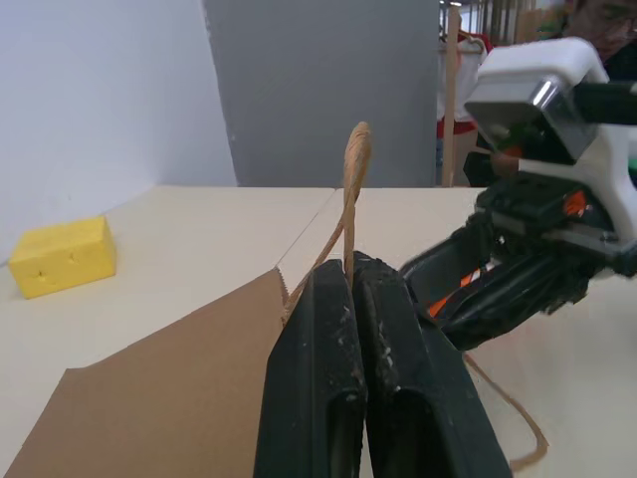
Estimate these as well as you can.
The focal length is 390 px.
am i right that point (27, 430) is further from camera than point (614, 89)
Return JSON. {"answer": true}
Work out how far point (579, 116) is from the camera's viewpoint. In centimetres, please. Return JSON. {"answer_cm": 13.4}
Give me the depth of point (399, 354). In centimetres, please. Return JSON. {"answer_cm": 5.9}
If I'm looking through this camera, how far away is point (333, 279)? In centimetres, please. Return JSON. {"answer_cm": 7.7}
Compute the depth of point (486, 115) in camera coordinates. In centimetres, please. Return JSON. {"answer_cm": 14.9}
